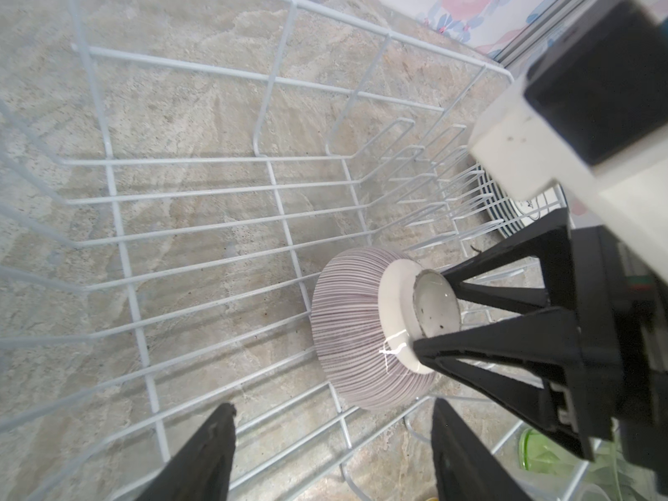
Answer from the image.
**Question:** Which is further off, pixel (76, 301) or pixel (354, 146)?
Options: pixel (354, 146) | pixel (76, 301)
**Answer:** pixel (354, 146)

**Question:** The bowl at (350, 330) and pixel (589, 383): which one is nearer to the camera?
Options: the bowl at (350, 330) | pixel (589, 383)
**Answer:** pixel (589, 383)

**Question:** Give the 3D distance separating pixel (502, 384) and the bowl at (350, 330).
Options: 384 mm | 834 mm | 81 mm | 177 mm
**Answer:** 81 mm

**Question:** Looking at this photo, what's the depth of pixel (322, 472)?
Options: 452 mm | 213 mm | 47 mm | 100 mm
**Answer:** 213 mm

